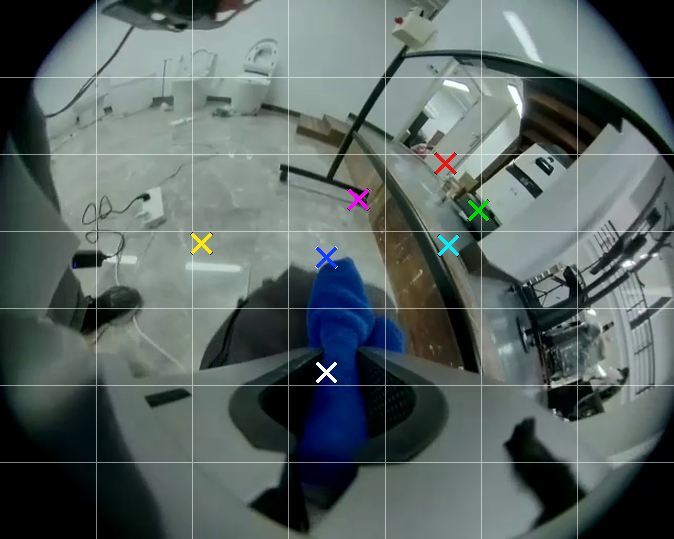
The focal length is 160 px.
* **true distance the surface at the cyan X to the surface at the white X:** 760 mm
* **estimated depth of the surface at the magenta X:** 1050 mm
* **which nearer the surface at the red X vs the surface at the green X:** The surface at the green X
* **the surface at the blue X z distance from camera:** 694 mm
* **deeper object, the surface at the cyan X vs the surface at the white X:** The surface at the cyan X
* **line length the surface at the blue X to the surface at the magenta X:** 592 mm
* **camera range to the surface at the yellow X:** 461 mm
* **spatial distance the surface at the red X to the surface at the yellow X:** 3578 mm
